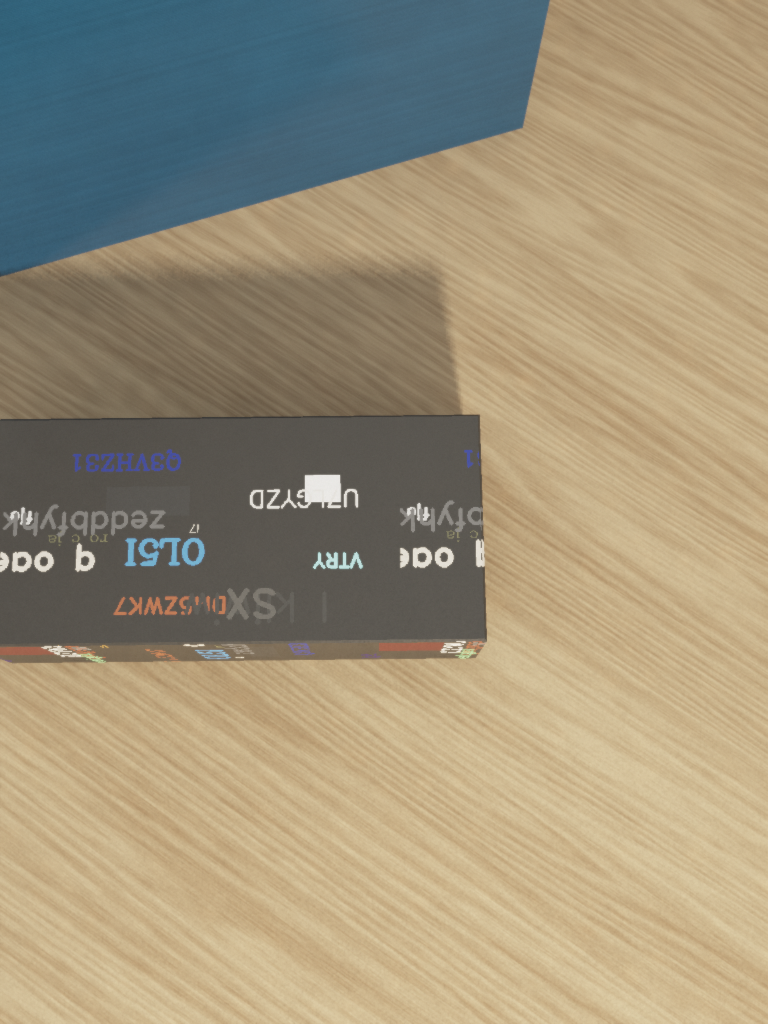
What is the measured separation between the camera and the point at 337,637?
1.237 ft

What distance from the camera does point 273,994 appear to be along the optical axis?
398mm

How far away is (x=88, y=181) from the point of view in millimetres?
417

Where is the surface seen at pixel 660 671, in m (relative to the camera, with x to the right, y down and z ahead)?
(0.101, 0.058, 0.424)

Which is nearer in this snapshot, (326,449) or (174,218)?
(326,449)

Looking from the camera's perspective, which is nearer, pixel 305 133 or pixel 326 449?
pixel 326 449

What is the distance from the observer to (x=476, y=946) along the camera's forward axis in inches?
15.81

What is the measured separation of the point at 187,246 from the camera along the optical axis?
46.4 centimetres

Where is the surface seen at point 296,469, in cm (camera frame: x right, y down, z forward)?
(-3.0, -1.4, 39.0)

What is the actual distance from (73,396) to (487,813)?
0.728 ft

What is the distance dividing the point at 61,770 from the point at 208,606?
92 millimetres

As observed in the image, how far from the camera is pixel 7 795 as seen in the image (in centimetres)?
41.3

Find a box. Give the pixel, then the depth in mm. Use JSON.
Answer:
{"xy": [241, 539], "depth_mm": 385}

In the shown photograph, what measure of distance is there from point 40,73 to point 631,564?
0.263 metres

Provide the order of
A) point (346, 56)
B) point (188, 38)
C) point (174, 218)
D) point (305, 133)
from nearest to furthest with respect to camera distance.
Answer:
point (188, 38) < point (346, 56) < point (305, 133) < point (174, 218)

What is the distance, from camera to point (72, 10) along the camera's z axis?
33.4 cm

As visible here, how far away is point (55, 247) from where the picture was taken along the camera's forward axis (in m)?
0.453

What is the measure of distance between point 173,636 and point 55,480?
0.067 m
